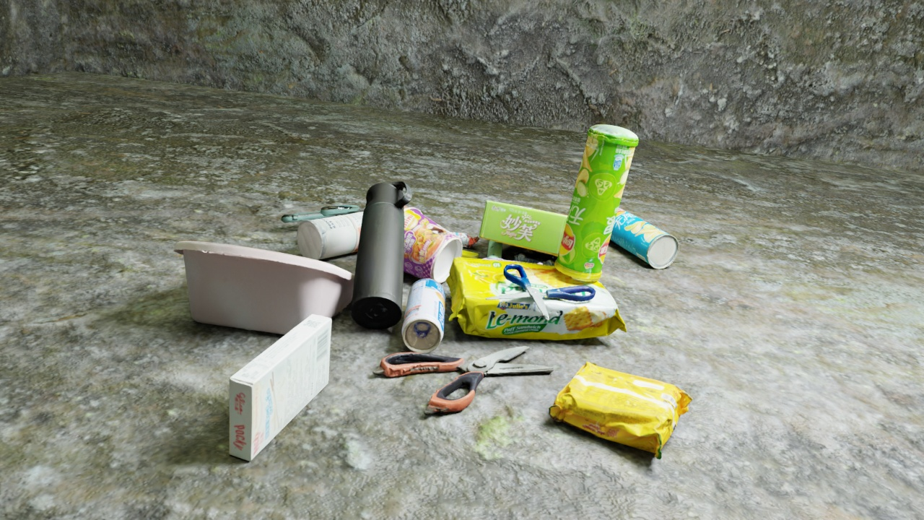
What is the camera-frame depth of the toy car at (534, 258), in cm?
116.2
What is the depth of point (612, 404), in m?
0.71
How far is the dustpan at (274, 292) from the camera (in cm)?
89.7
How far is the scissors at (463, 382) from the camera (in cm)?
79.8
